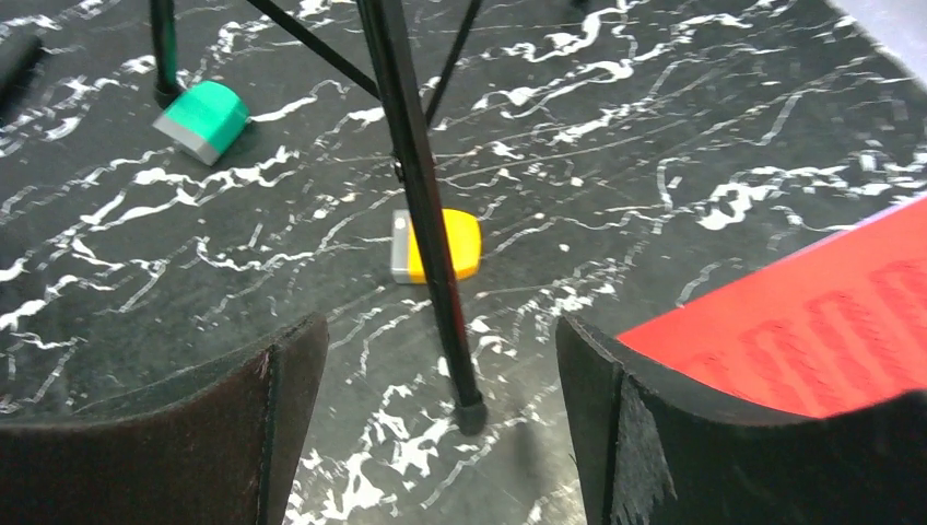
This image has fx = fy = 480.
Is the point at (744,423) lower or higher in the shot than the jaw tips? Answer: The point at (744,423) is lower in the shot.
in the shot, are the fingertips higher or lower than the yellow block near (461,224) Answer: The fingertips are lower in the shot.
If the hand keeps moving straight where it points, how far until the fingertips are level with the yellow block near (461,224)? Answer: The yellow block near (461,224) is 0.122 metres ahead.
